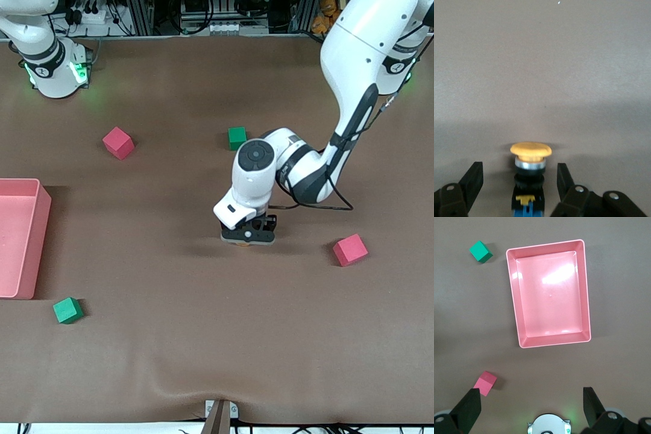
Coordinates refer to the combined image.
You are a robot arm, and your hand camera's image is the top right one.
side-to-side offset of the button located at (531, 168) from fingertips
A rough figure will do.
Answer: 1 cm to the right.
